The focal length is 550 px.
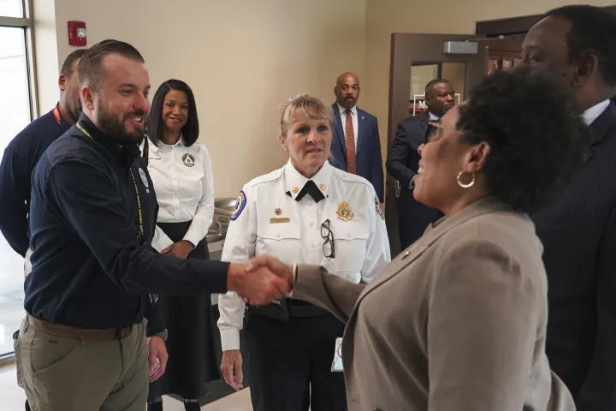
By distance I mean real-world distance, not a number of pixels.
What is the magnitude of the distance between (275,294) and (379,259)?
0.58m

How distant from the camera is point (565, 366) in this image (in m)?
1.30

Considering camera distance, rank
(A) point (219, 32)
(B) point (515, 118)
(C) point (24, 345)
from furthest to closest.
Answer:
(A) point (219, 32) → (C) point (24, 345) → (B) point (515, 118)

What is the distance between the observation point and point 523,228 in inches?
38.4

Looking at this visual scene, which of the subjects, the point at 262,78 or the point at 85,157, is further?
the point at 262,78

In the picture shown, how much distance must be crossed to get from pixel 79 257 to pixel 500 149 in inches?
44.7

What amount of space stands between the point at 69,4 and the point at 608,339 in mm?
3438

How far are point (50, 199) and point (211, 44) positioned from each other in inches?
123

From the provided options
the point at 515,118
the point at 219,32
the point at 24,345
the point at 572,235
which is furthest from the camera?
the point at 219,32

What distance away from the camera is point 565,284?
4.15 ft

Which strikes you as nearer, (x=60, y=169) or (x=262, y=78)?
(x=60, y=169)

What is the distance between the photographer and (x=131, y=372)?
5.63 ft

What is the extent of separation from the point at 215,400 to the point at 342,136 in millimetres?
2390

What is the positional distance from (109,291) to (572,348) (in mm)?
1213

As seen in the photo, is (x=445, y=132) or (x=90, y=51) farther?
(x=90, y=51)

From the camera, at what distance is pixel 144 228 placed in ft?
5.63

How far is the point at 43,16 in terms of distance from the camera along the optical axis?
3391 mm

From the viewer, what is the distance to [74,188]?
1418 millimetres

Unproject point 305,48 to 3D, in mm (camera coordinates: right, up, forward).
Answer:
(-28, 1461, 5113)

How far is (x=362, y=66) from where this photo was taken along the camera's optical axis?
5758 millimetres

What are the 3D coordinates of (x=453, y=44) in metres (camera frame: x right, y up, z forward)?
(1.28, 1.41, 4.82)

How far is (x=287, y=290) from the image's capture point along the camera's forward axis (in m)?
1.47

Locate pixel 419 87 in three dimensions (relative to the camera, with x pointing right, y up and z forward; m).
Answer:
(1.09, 1.15, 5.36)
